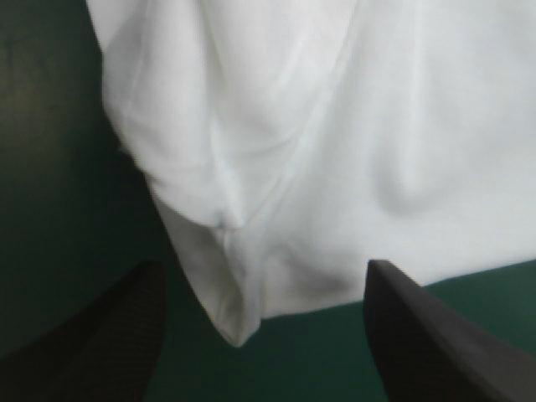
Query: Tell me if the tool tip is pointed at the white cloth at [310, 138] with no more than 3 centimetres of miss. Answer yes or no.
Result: No
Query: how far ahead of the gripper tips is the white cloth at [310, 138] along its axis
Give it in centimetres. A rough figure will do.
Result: Looks like 2 centimetres.
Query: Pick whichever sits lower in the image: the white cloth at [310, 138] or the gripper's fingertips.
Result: In the image, the gripper's fingertips appear lower than the white cloth at [310, 138].
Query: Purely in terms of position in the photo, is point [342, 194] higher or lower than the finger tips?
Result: Point [342, 194] is higher in the photo.
